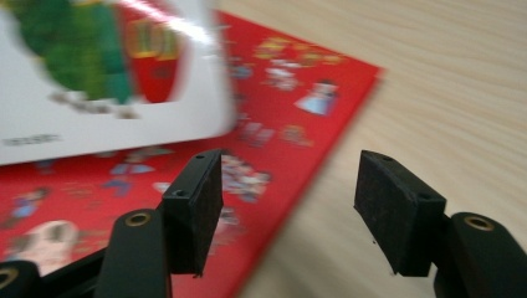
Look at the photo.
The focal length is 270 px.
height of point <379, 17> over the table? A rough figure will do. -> around 0mm
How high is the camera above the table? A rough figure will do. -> around 136mm
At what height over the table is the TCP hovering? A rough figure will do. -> around 37mm
